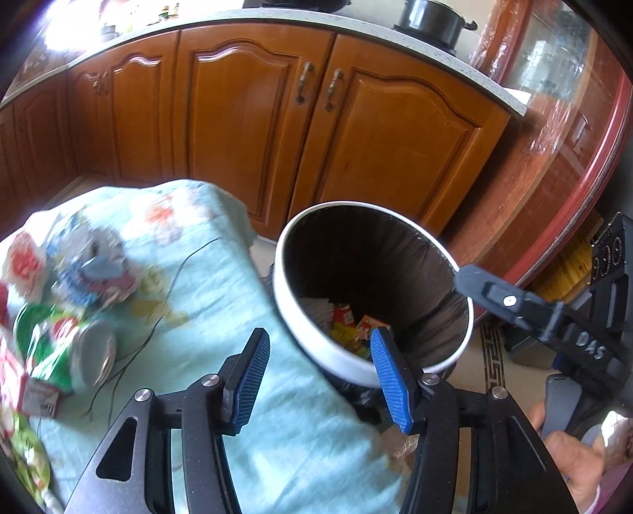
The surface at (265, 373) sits 163 mm from the camera.
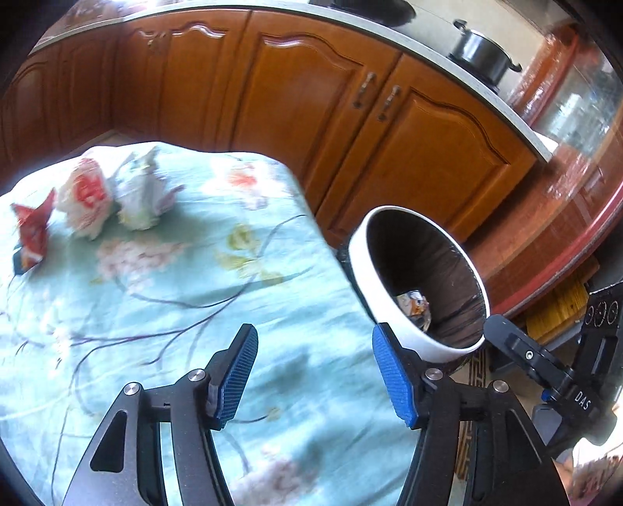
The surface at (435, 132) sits 545 mm from the camera.
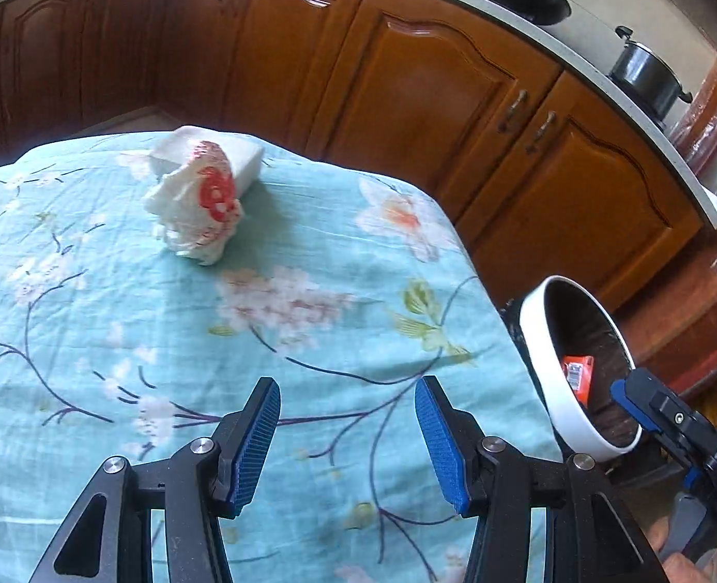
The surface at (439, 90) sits 645 mm from the camera.
